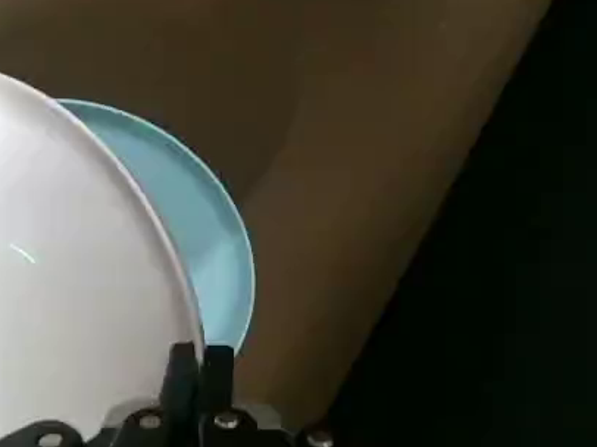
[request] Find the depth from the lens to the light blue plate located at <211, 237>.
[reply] 11.2 inches
